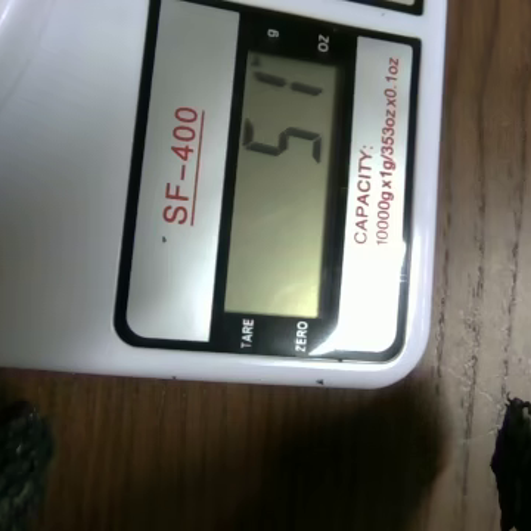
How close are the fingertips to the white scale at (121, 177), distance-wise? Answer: roughly 5.8cm
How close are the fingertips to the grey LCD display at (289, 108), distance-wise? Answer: roughly 6.6cm
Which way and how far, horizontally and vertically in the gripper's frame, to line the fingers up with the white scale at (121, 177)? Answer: left by 2.8cm, up by 4.8cm
